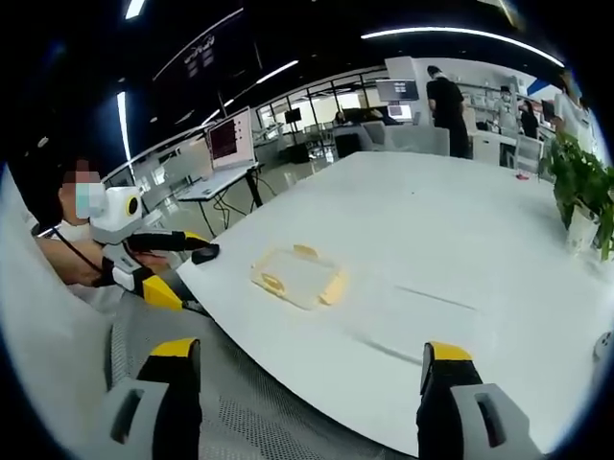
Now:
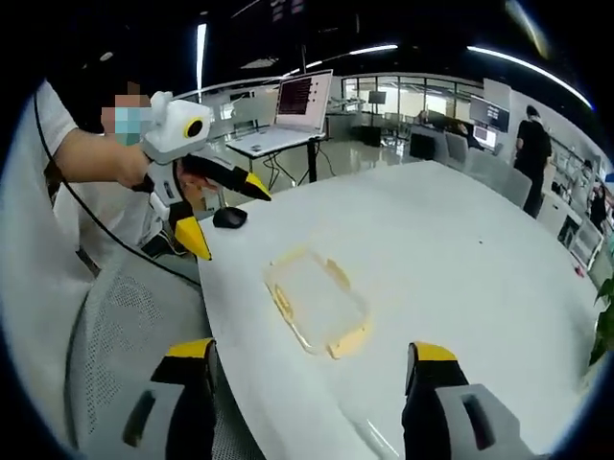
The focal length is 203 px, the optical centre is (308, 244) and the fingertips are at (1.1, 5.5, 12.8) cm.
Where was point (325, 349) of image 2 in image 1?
[318, 301]
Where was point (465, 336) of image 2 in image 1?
[428, 255]
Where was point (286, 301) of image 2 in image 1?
[276, 280]
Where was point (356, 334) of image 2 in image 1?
[335, 281]
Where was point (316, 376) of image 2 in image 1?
[320, 322]
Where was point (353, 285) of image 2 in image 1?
[320, 254]
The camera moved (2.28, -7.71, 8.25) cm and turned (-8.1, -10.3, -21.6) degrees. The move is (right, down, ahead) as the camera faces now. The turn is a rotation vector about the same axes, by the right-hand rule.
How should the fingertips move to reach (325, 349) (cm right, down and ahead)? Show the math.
Same point in image 1: (318, 301)
Lens distortion: too large to triangulate
Depth by eye ≈ 23.5 cm
Right of the camera ≈ 2.2 cm
Down from the camera ≈ 13.5 cm
From the fingertips = (right, down, depth) − fingertips = (2.2, 13.5, 23.5) − (1.1, 5.5, 12.8) = (1.1, 8.0, 10.7) cm
Would closing now pinch that exact spot? no
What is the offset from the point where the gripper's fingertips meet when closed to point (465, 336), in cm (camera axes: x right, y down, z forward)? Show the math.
Same point in image 1: (428, 255)
Lens distortion: too large to triangulate
Depth by eye ≈ 21.2 cm
Right of the camera ≈ 23.7 cm
Down from the camera ≈ 13.9 cm
From the fingertips = (right, down, depth) − fingertips = (23.7, 13.9, 21.2) − (1.1, 5.5, 12.8) = (22.6, 8.4, 8.4) cm
Would closing now pinch that exact spot? no
